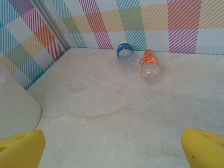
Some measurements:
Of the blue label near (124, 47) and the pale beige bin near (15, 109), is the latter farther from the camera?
no
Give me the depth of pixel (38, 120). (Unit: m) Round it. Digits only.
0.49
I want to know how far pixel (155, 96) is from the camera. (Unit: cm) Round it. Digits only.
40
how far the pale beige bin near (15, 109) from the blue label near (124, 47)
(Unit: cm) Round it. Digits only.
41
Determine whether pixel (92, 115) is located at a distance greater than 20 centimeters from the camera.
yes
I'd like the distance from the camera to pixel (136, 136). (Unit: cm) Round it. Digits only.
34
